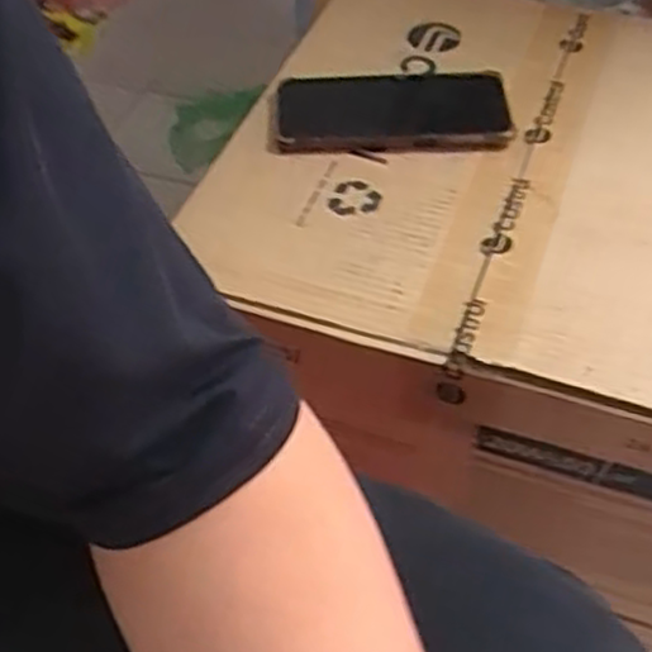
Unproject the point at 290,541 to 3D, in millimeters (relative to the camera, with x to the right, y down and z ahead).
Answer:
(-10, 63, 263)

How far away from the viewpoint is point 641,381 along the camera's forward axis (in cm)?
48.8

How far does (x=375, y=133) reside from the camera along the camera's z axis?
622 millimetres

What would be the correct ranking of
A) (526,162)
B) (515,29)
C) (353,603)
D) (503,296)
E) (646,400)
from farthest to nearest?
(515,29), (526,162), (503,296), (646,400), (353,603)

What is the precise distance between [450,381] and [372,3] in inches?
15.57

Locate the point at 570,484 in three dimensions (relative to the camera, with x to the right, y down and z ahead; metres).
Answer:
(0.145, 0.094, 0.537)

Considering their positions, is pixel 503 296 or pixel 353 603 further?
pixel 503 296

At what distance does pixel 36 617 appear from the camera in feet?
0.930

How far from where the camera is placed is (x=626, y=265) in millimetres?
552

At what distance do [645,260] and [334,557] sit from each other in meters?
0.367

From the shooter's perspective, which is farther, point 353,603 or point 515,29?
point 515,29

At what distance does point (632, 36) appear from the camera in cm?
73.1

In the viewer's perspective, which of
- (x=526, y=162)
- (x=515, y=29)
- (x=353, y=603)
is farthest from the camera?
(x=515, y=29)

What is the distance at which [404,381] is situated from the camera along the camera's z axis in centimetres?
52.3

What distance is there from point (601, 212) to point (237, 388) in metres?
0.394

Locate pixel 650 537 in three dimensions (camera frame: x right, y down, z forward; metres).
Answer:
(0.195, 0.127, 0.545)

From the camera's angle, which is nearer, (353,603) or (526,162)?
(353,603)

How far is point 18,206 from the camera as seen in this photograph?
211 mm

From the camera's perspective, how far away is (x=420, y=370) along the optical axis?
20.15 inches

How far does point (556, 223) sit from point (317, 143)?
173mm

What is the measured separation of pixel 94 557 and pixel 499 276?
0.331m

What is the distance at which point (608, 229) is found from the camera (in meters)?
0.572

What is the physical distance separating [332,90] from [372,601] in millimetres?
480
